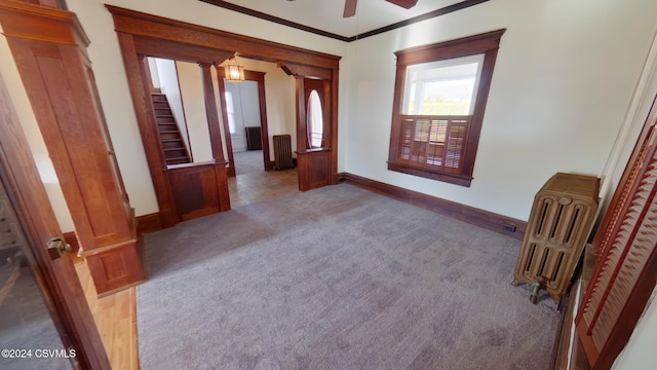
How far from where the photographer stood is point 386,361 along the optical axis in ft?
4.46

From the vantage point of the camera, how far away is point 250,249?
8.12 feet

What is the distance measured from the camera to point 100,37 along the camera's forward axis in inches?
87.5

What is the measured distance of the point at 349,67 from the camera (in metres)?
4.22

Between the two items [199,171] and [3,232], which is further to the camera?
[199,171]

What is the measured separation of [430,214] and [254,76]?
483 cm

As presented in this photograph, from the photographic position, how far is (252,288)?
1.92m

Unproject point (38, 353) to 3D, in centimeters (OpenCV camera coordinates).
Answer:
(-93, 54, 73)

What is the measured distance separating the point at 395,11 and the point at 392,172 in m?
2.27

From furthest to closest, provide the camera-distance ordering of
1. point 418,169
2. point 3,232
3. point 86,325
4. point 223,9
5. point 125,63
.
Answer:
point 418,169, point 223,9, point 125,63, point 86,325, point 3,232

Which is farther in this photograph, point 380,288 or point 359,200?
point 359,200

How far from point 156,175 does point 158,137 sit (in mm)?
453

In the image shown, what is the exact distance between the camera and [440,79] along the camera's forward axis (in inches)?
150

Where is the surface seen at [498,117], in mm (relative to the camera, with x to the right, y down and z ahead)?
(2001, -792, 2670)

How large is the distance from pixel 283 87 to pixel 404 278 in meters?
5.46

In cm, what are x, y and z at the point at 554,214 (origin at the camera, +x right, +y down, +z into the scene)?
(166, 21, 166)

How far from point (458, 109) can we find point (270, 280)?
12.7 feet

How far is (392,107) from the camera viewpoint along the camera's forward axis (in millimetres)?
3658

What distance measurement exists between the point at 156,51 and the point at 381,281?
334 cm

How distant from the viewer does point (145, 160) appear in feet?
8.71

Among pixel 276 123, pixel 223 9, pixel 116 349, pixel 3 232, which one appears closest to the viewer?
pixel 3 232

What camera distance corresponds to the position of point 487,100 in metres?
2.71
